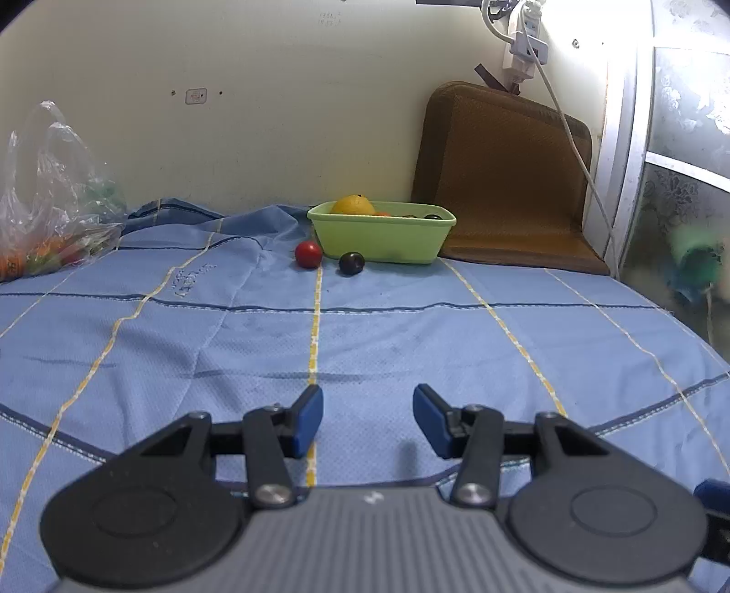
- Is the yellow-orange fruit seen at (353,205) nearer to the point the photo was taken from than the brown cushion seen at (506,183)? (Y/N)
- Y
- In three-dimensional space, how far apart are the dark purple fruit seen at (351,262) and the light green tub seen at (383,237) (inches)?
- From the dark purple fruit seen at (351,262) to the light green tub seen at (383,237) it is 2.1 inches.
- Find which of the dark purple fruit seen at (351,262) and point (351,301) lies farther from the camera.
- Comparing point (351,301) and the dark purple fruit seen at (351,262), the more distant object is the dark purple fruit seen at (351,262).
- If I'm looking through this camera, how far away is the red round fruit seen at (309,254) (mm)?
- The distance from the camera to the red round fruit seen at (309,254) is 341 millimetres.
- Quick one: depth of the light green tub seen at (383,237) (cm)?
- The distance from the camera to the light green tub seen at (383,237) is 36.5 centimetres.
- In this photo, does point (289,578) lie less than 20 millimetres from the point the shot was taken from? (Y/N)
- N
